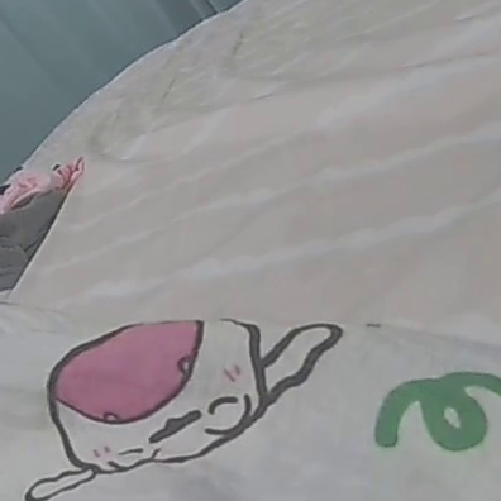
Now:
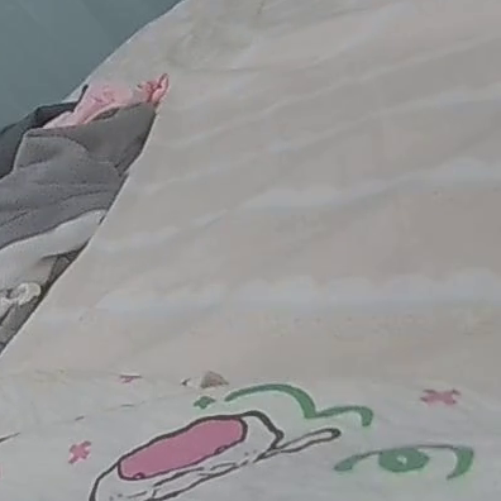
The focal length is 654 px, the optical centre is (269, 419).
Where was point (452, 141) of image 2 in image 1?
[210, 243]
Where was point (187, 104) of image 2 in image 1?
[89, 190]
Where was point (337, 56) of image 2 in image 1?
[185, 154]
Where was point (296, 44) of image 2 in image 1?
[167, 139]
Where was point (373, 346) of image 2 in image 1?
hidden
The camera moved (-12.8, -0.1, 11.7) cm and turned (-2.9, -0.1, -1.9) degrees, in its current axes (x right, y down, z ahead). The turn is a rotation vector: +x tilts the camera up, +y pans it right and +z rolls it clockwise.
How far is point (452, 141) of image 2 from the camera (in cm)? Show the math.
In image 1: (210, 243)
Lens distortion: too large to triangulate
Depth by eye ~ 30.9 cm
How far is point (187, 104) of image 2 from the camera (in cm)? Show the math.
In image 1: (89, 190)
Lens distortion: too large to triangulate
Depth by eye ~ 64.2 cm
